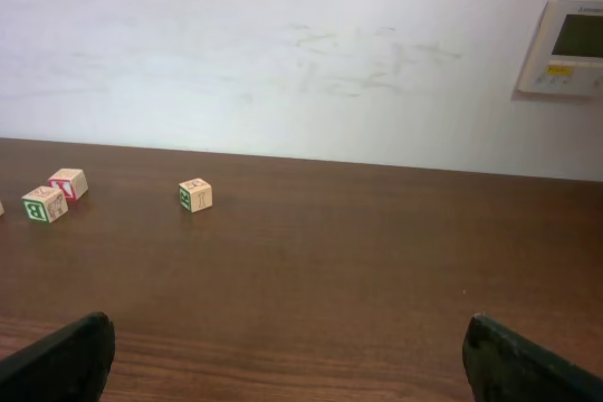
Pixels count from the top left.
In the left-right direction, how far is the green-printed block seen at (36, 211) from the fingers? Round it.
left 12 inches
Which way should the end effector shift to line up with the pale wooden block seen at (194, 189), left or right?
left
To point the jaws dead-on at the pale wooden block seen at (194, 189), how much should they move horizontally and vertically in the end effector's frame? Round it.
left 5 inches / down 4 inches
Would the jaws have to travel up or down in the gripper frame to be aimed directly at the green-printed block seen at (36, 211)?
down
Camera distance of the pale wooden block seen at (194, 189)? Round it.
18 inches
